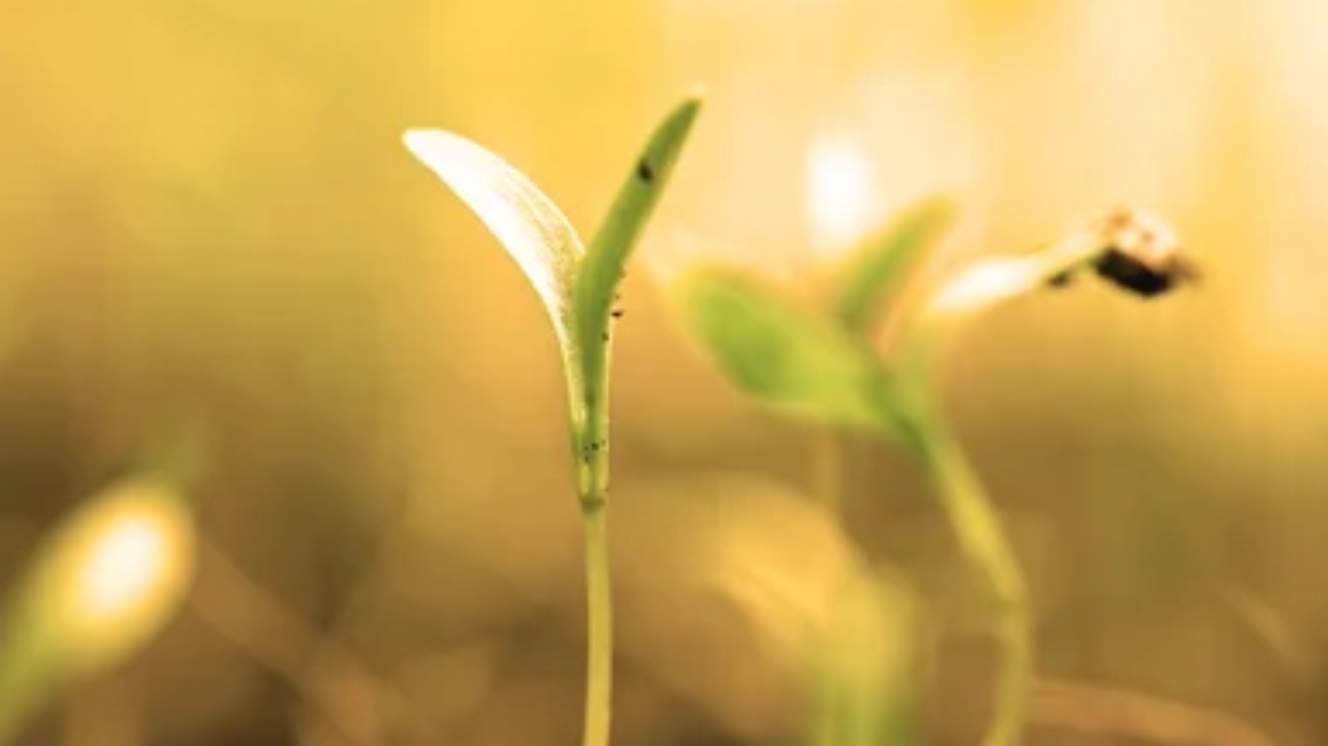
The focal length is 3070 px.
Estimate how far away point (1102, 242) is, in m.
0.164
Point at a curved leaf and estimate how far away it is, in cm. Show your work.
Location: (624, 235)
Edge pixels: (586, 379), (686, 97)
Size in the image = √((686 − 586)² + (379 − 97)²) = 299 px
Physical size ≈ 1.5 cm
Distance from the camera = focal length × physical size ÷ size in the image = 3070 × 1.5 ÷ 299 = 15.4 cm
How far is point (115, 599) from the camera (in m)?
0.218
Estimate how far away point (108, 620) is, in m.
0.216
